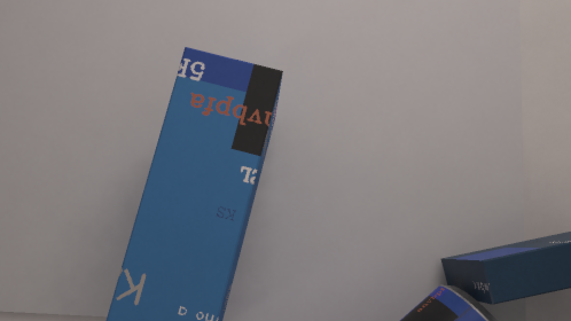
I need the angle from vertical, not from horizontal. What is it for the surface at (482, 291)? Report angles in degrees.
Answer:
0
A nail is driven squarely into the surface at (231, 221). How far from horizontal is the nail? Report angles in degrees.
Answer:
90
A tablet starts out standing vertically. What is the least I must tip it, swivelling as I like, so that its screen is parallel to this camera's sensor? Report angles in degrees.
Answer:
80
